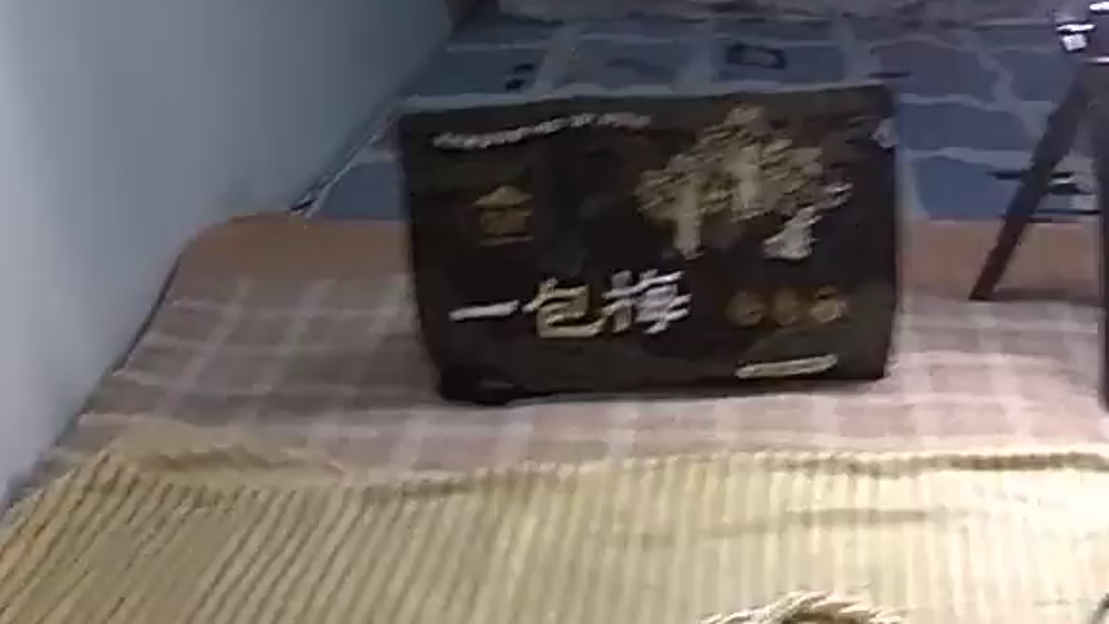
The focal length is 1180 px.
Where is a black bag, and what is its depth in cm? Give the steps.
Location: (596, 245)
Edges: (410, 255), (896, 230)
Apparent span = √((896 − 410)² + (255 − 230)²) = 487 px
Real span ≈ 23.2 cm
Distance from the camera = focal length × real span ÷ apparent span = 1180 × 23.2 ÷ 487 = 56.2 cm
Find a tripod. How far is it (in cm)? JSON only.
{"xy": [1094, 39], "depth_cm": 53.0}
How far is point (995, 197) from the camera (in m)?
0.830
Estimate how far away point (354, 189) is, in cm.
89.1
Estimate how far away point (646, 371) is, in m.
0.574
